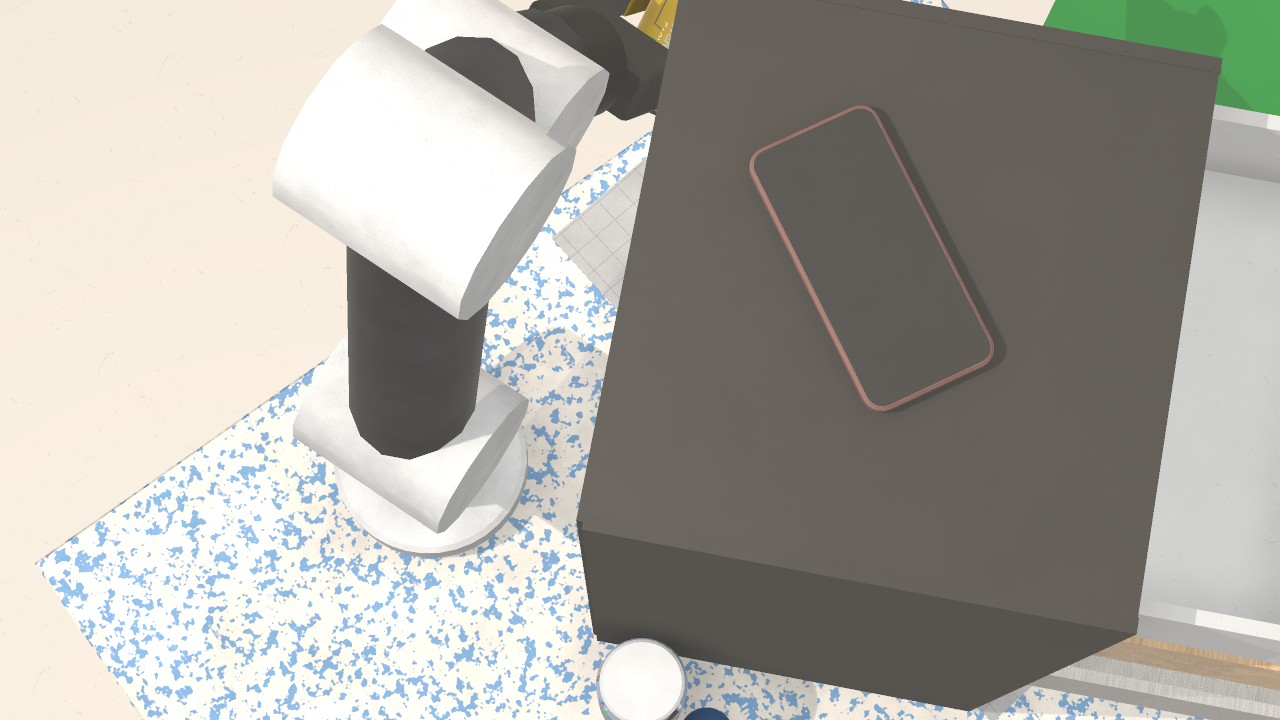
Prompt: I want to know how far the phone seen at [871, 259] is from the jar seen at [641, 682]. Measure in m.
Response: 0.52 m

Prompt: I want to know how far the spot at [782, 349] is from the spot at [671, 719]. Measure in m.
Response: 0.51 m

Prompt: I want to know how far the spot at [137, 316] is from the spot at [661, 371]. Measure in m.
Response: 1.62 m

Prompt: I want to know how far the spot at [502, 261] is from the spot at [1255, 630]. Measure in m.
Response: 0.43 m

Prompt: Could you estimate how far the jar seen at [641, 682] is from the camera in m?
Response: 1.69 m

